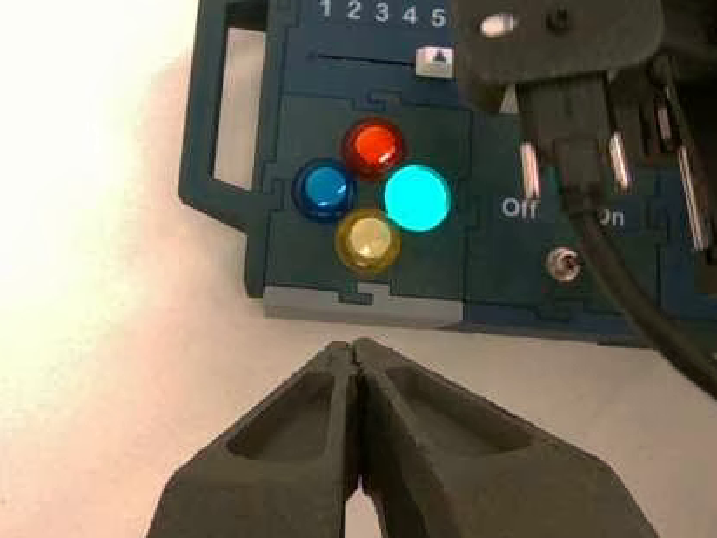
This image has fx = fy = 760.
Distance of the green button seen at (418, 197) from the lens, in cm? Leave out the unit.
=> 37.9
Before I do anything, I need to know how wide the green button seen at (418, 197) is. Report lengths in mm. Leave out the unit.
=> 35
